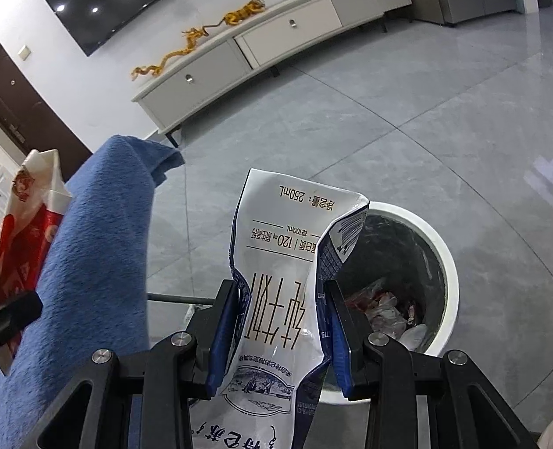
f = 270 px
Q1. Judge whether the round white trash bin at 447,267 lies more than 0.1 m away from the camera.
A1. yep

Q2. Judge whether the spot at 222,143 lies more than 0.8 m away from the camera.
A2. yep

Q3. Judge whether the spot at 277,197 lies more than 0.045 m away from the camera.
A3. yep

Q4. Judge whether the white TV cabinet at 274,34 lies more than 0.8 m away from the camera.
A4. yep

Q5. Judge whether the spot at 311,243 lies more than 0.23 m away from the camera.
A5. nope

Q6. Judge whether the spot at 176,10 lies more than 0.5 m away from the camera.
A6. yep

